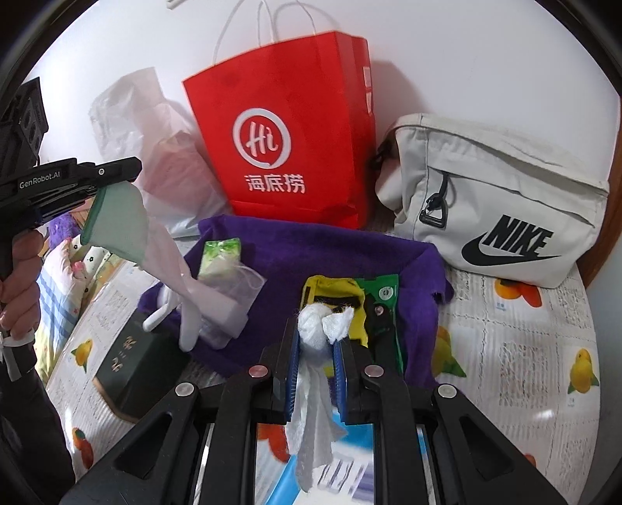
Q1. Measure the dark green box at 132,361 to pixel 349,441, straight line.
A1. approx. 22.3 centimetres

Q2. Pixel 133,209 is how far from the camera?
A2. approx. 15.8 centimetres

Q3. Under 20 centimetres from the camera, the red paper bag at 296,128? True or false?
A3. false

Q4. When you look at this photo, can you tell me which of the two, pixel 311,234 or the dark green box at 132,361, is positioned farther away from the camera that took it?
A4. pixel 311,234

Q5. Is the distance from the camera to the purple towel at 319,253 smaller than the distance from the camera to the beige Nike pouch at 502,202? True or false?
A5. false

